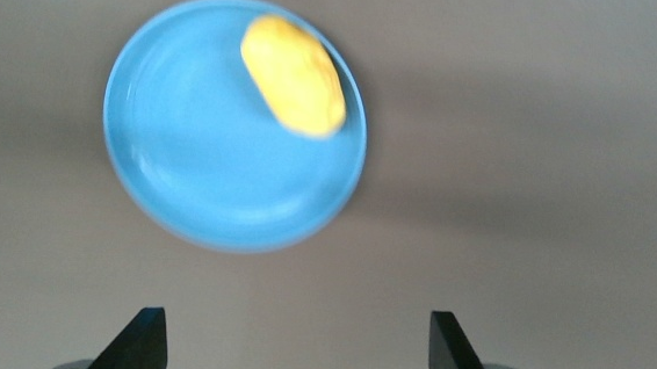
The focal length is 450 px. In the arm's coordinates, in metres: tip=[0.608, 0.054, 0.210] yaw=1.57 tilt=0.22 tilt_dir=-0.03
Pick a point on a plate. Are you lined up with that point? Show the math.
Plate: pixel (203, 156)
Going straight down, the gripper lands at: (316, 145)
Error right in the image ≈ -0.092 m
Error up in the image ≈ -0.008 m
Image right, in the arm's axes = (cos(yaw), sin(yaw)) = (cos(1.57), sin(1.57)) = (0.001, 1.000)
Image up, in the arm's axes = (-sin(yaw), cos(yaw)) = (-1.000, 0.001)
Move = error right * image right + error up * image up = -0.092 * (0.001, 1.000) + (-0.008) * (-1.000, 0.001) = (0.008, -0.092) m
New position = tip + move = (0.608, 0.054) + (0.008, -0.092) = (0.616, -0.038) m
Distance to move = sqrt(0.008^2 + (-0.092)^2) = 0.092 m
Lined up (within 0.02 m)? 0.092 >= 0.02, so no
